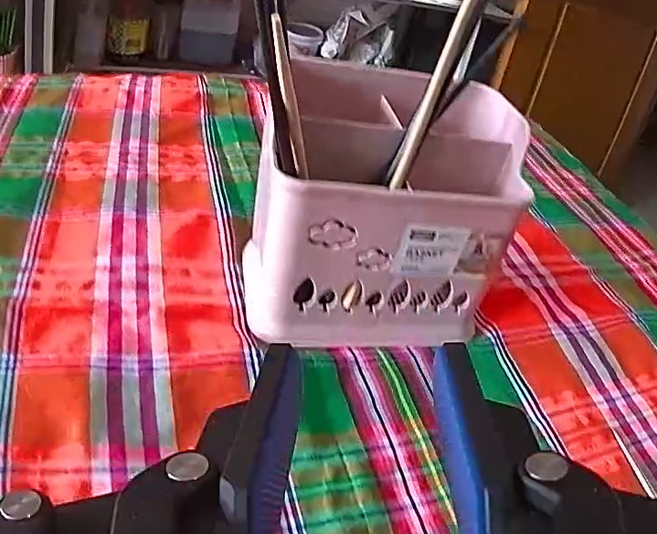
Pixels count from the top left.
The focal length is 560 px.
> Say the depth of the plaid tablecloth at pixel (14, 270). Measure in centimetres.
Roughly 31.7 cm.
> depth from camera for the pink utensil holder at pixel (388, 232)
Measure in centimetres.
I'd say 29.1 cm.
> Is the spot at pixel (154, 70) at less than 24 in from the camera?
no
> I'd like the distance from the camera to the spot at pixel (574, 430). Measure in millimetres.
It's 310 mm away.
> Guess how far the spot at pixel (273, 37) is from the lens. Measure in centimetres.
24.9 cm, roughly.
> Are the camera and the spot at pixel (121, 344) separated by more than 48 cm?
no
